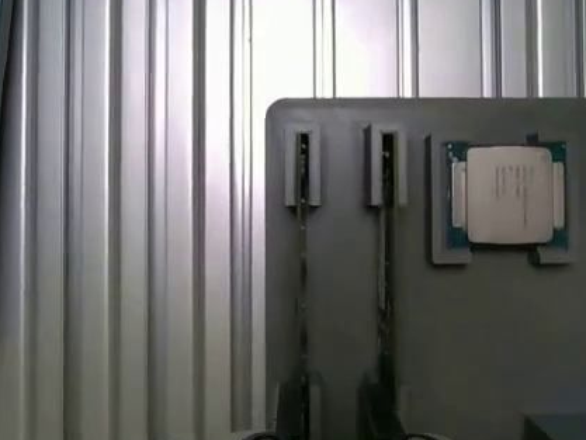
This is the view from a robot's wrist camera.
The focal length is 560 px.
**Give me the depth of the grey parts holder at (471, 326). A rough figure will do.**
I'd say 26 centimetres.

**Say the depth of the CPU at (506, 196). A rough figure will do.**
Approximately 24 centimetres.

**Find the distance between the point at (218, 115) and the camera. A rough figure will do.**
About 26 centimetres.

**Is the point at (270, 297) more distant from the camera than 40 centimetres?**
No.

